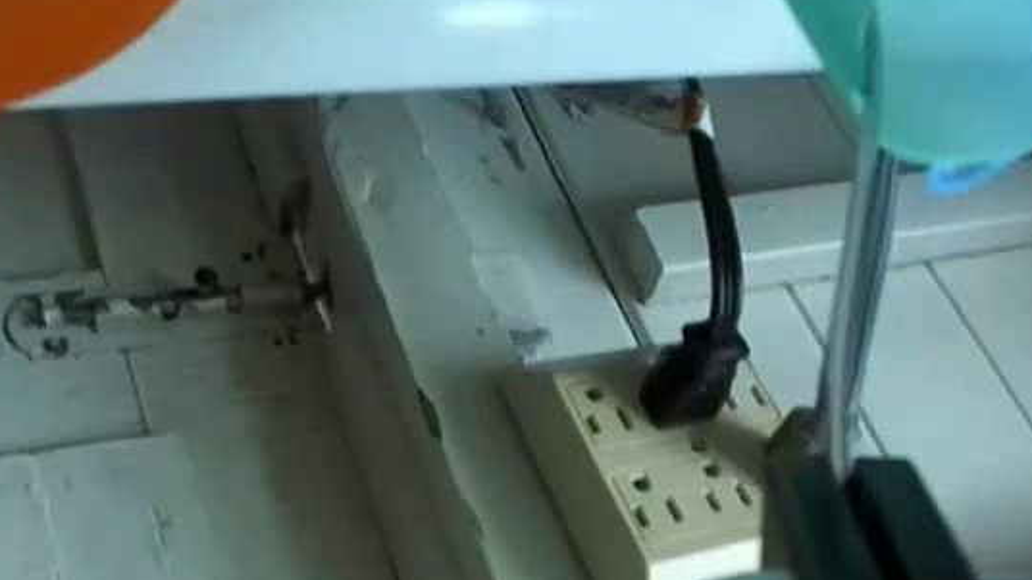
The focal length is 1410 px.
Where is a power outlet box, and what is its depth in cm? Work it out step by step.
Pixel: (657, 490)
Edge pixels: (563, 513), (781, 407)
Apparent size = √((781 - 563)² + (513 - 407)²) = 242 px
Physical size ≈ 8.8 cm
Distance = focal length × physical size / apparent size = 1410 × 8.8 / 242 = 51.3 cm
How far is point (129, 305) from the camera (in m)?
0.556
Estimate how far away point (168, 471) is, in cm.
52.5
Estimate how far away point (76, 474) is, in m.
0.513
